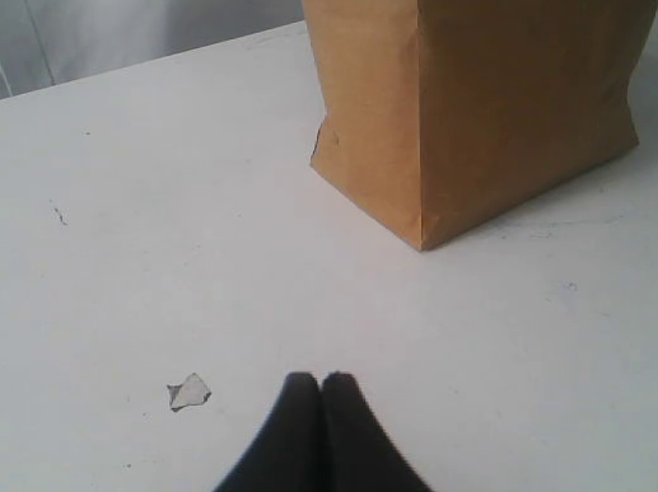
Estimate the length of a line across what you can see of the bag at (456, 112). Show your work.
Physical size ≈ 22.1 cm
Opposite edges: (326, 112), (630, 112)
Apparent size = 630 - 326 = 304 px
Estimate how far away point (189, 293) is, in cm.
38.5
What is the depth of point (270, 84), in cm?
64.5
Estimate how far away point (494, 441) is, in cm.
28.5
